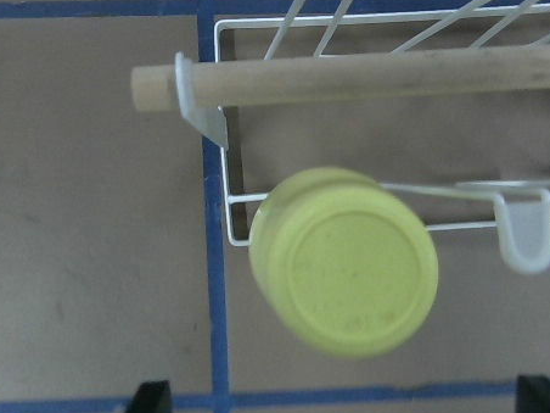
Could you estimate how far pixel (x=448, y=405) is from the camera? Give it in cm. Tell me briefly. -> Somewhere near 34.4 cm.
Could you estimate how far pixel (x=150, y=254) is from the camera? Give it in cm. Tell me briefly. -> Its depth is about 34.2 cm.
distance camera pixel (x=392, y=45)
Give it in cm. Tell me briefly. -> The camera is 33.6 cm from pixel (x=392, y=45).
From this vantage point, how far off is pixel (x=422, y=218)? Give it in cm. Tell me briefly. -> 34.0 cm.
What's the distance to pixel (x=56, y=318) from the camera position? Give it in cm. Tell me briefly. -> 34.5 cm.
